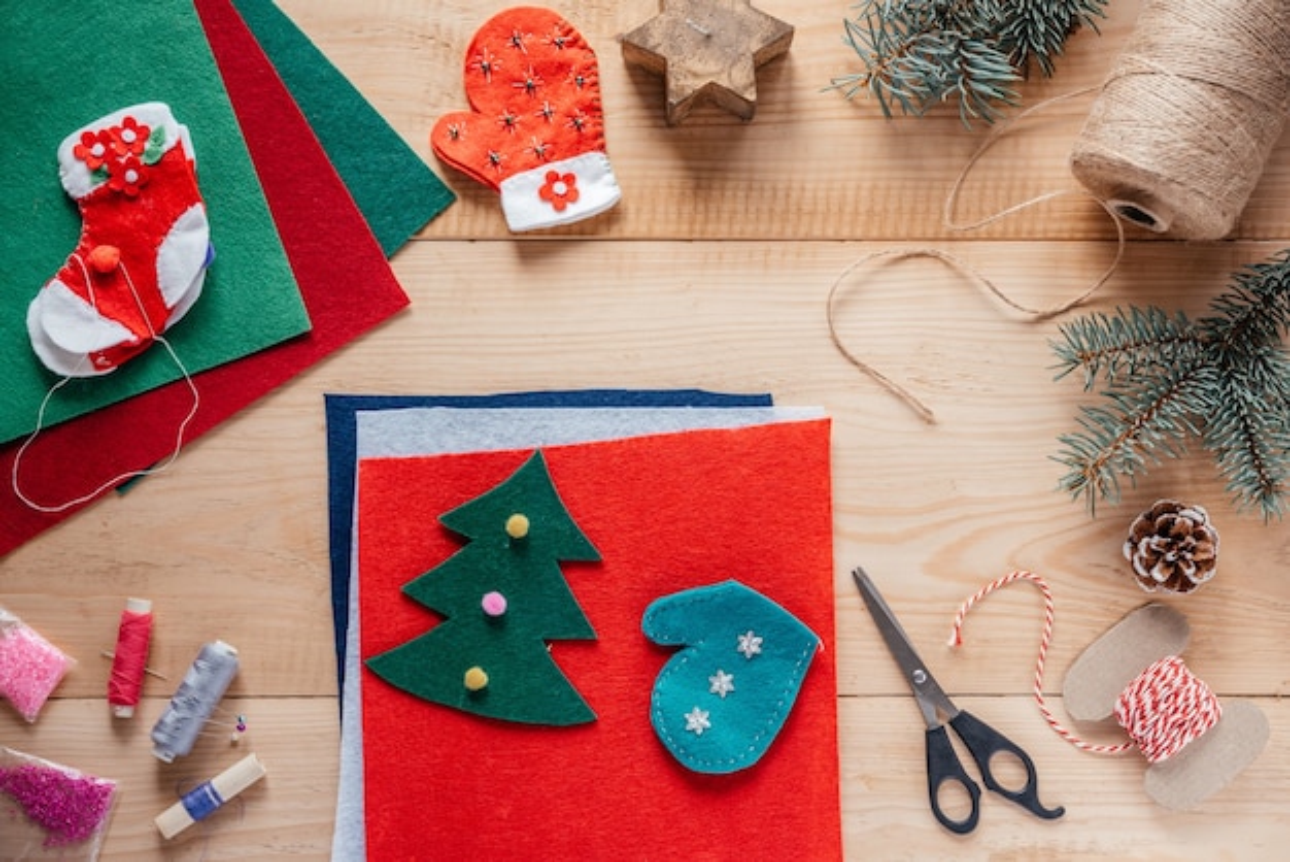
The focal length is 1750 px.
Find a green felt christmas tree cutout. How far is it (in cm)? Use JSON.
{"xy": [499, 609], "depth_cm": 73.0}
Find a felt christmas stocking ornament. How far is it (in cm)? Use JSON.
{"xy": [124, 242], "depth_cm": 73.7}
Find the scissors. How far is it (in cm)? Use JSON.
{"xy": [957, 722], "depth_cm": 74.2}
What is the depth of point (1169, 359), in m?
0.714
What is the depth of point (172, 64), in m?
0.743
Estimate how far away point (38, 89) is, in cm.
73.8
